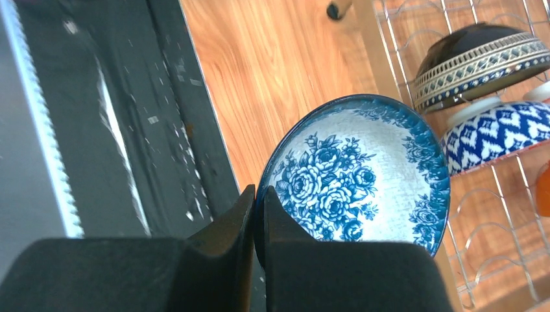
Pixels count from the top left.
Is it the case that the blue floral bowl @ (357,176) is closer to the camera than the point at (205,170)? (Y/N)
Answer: Y.
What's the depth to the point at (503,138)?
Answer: Approximately 225 millimeters.
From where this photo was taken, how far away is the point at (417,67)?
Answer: Approximately 366 millimeters.
